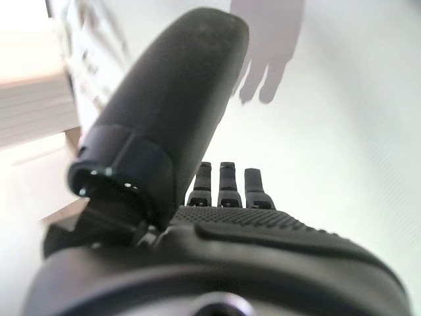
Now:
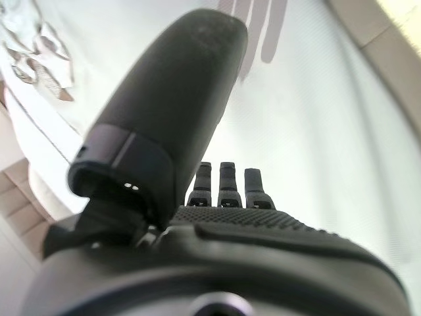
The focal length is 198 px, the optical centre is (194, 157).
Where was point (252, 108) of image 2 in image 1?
[382, 178]
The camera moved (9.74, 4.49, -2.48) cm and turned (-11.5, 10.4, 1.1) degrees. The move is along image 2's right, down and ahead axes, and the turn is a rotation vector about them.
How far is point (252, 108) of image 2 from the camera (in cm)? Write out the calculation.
Match in image 1: (382, 178)
Lens distortion: small
Corrected for the turn = (382, 178) rotated by (11.5, -10.4, -1.1) degrees = (323, 135)
Parallax in x = 323 - 252 = 71 px
Pixels from centre = 323 - 194 = 129 px
Depth = (focal length * move right - pixels from centre * move ahead) / parallax = (198 * 9.74 - 129 * (-2.48)) / 71 = (1928.52 - (-319.92)) / 71 = 2248.44 / 71 = 31.7 cm
